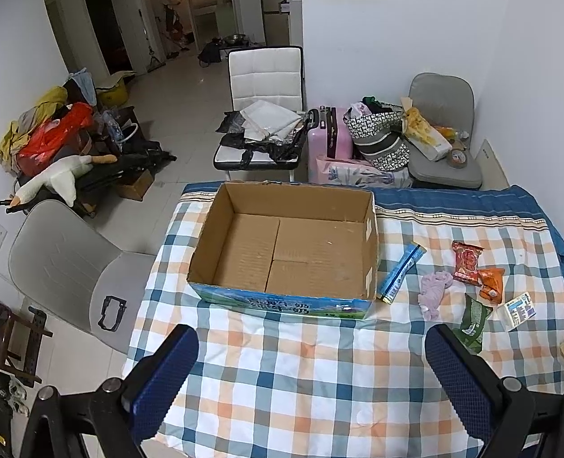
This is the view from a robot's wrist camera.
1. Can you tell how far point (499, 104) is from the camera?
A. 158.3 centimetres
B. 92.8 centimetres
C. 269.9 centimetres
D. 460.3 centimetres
B
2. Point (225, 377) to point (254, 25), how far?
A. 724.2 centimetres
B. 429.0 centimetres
B
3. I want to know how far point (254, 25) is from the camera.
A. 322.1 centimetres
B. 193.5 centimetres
A
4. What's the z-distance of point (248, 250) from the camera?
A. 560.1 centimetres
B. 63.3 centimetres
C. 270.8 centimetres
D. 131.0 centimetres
B
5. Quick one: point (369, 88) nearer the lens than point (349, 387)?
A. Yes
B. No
B
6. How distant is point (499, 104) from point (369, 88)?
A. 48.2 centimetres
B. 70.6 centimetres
B
